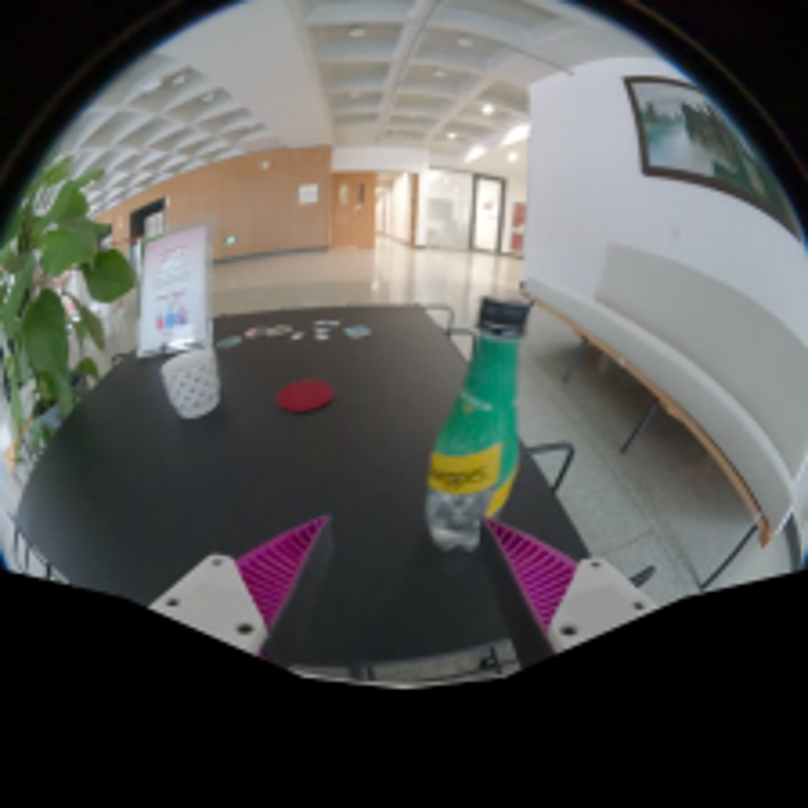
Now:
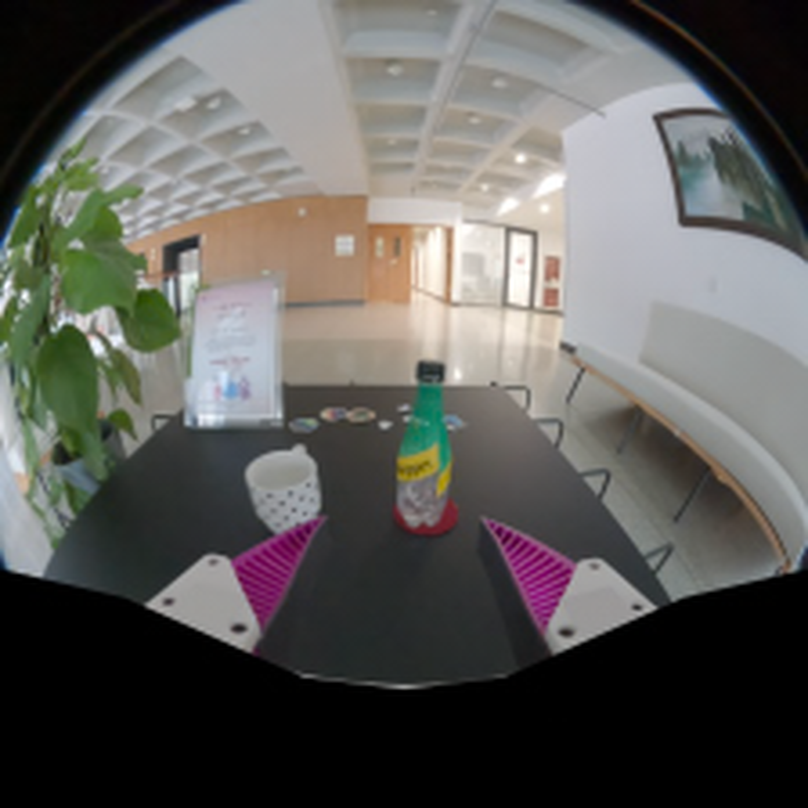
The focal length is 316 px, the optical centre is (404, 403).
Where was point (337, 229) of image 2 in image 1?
[300, 179]
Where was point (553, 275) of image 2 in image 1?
[520, 221]
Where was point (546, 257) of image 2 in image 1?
[514, 204]
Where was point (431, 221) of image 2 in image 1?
[396, 168]
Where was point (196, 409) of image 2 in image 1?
[143, 341]
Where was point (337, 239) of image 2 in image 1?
[300, 189]
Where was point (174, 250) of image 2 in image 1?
[141, 216]
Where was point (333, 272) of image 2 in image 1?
[297, 220]
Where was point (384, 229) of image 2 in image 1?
[348, 177]
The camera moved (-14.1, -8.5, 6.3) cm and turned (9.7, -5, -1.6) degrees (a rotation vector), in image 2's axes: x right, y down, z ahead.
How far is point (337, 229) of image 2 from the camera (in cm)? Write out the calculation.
In image 1: (300, 179)
Lens distortion: too large to triangulate
Estimated depth ≈ 617.1 cm
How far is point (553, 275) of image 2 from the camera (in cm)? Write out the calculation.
In image 1: (520, 221)
Lens distortion: too large to triangulate
Estimated depth ≈ 587.5 cm
